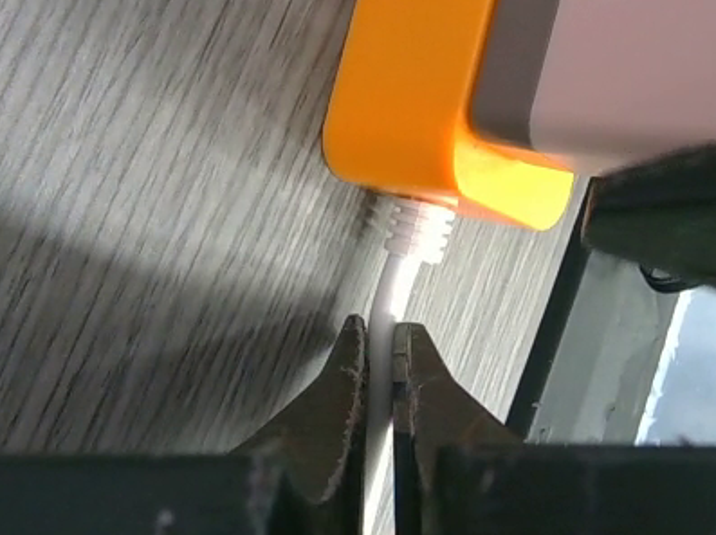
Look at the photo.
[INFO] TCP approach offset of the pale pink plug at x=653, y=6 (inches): 0.4
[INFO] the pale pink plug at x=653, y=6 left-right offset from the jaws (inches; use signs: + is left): -1.6
